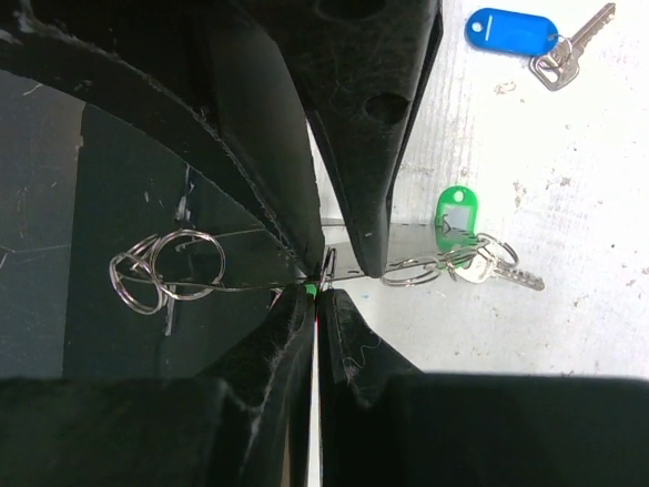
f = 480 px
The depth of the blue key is 10 inches.
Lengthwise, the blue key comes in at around 2 inches.
